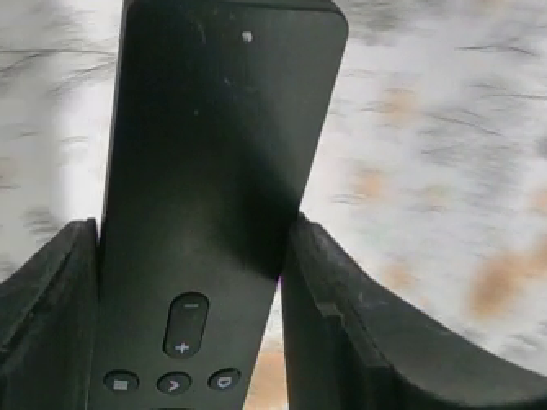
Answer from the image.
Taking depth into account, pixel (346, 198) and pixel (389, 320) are 8.2 inches apart.
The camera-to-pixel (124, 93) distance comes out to 4.7 inches.
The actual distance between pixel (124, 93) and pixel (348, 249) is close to 8.1 inches.
